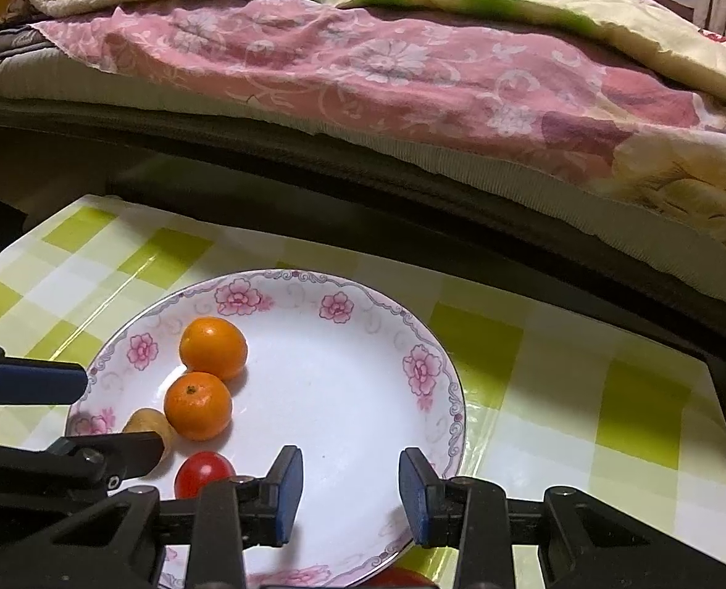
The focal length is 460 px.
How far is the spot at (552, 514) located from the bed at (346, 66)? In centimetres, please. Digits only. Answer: 23.1
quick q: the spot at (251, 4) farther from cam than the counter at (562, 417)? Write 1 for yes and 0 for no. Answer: 1
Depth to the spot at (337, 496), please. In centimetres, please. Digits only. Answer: 18.2
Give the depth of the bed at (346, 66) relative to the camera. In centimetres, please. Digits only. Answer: 22.9
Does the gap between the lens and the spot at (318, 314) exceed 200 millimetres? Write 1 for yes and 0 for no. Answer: 1
